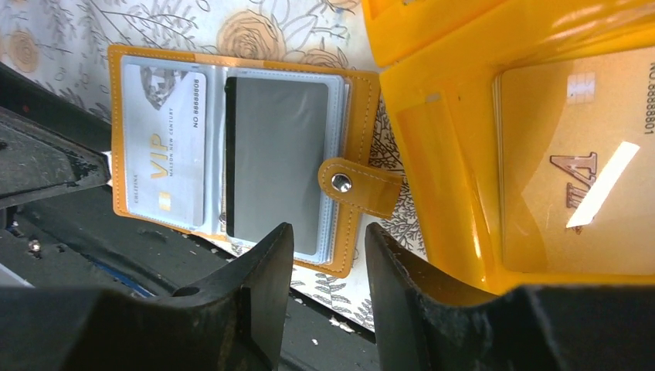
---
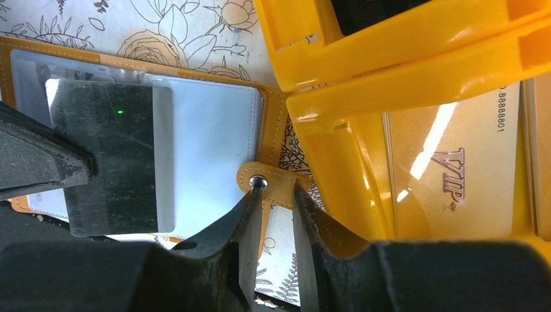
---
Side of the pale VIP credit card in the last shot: right.
